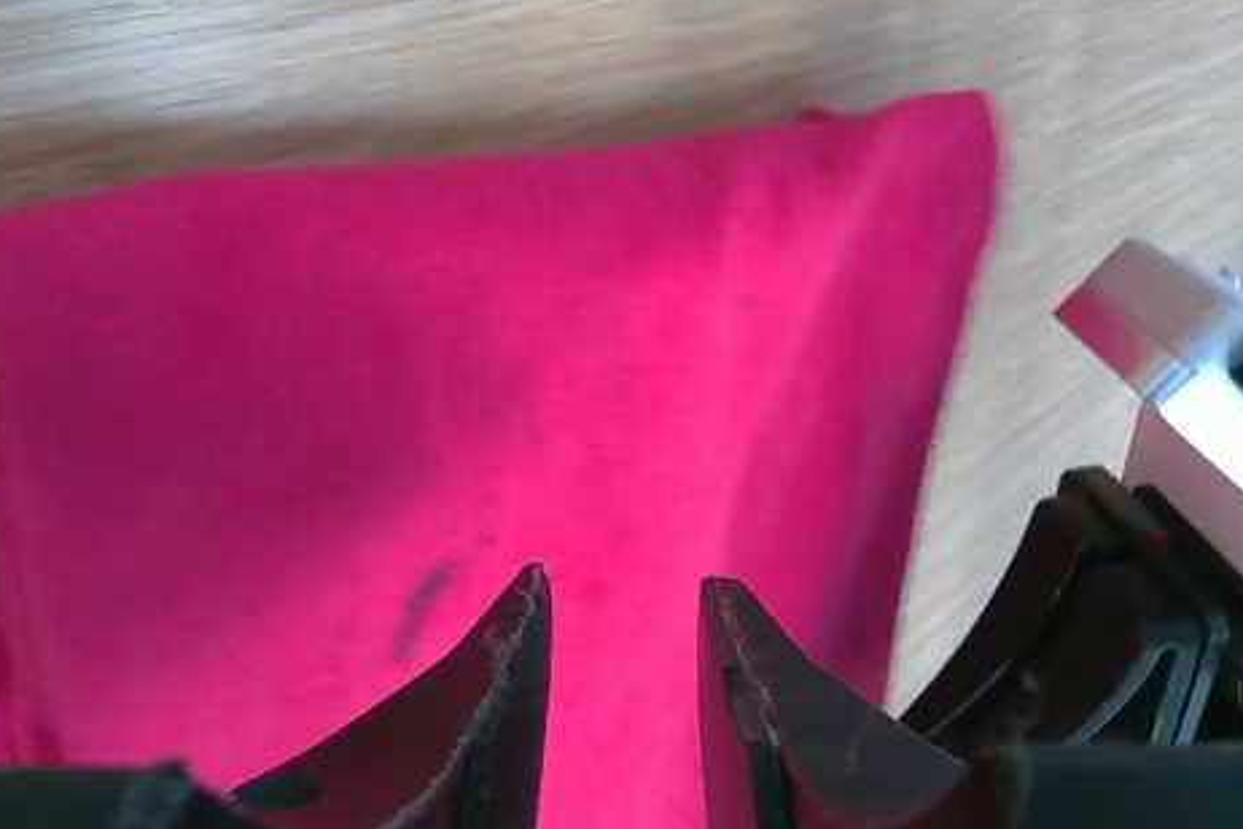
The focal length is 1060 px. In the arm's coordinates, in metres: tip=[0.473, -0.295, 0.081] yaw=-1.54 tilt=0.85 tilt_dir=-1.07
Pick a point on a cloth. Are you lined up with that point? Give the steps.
Cloth: at (205, 450)
Spot straight below the gripper: (480, 490)
Gap right in the picture ≈ -0.040 m
Gap up in the picture ≈ 0.023 m
Picture right, in the arm's axes = (cos(yaw), sin(yaw)) = (cos(-1.54), sin(-1.54)) = (0.031, -1.000)
Picture up, in the arm's axes = (-sin(yaw), cos(yaw)) = (1.000, 0.031)
Move = gap right × picture right + gap up × picture up = -0.040 × (0.031, -1.000) + 0.023 × (1.000, 0.031) = (0.022, 0.041) m
Target = tip + move = (0.473, -0.295) + (0.022, 0.041) = (0.495, -0.254) m
Distance to move = √(0.022² + 0.041²) = 0.047 m
Lined up (within 0.02 m)? 0.047 ≥ 0.02, so no
